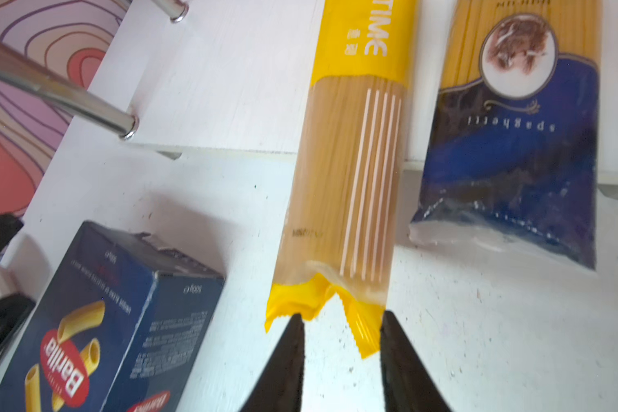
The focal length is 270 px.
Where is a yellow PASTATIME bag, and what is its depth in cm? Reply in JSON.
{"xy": [338, 233], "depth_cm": 15.5}
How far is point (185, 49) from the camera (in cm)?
33.3
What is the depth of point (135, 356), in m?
0.21
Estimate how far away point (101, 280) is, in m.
0.24
